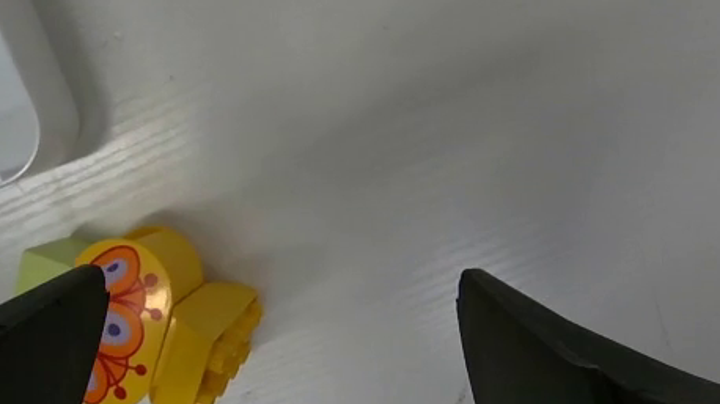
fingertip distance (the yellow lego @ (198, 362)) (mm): 58
